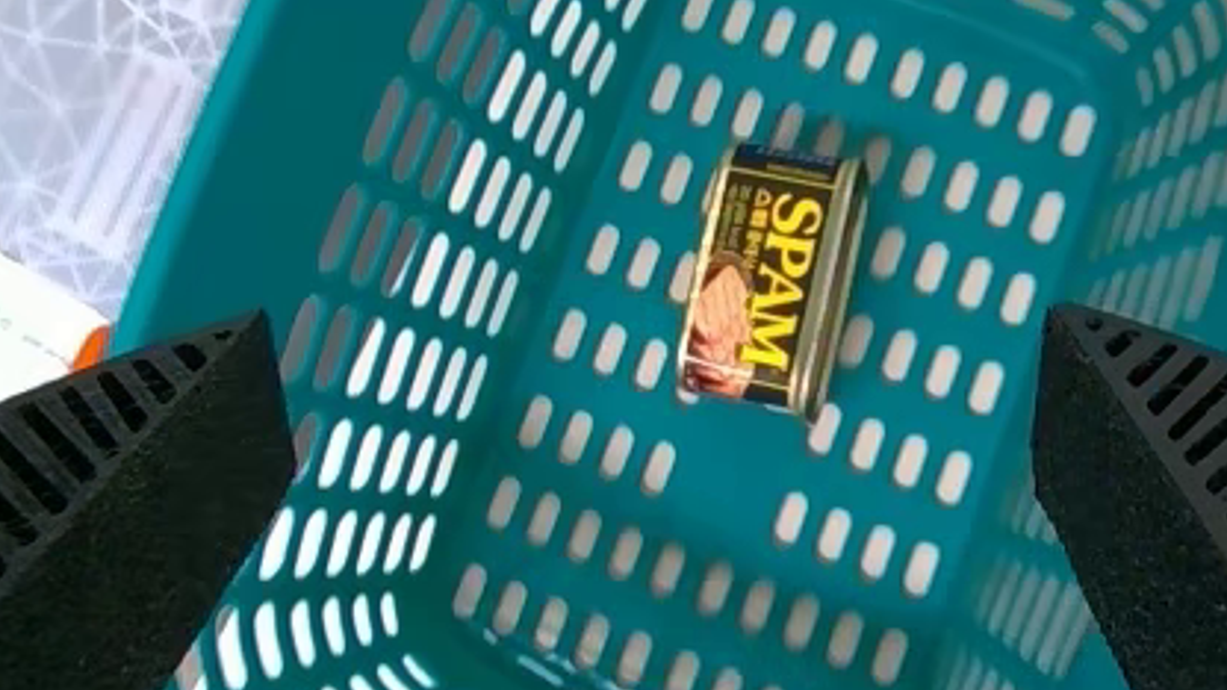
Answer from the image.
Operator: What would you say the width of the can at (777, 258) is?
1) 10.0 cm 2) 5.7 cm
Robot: 2
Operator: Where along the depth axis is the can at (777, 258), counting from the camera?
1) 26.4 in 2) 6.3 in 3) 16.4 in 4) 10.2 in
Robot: 3
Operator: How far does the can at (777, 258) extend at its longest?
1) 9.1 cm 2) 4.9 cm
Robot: 1
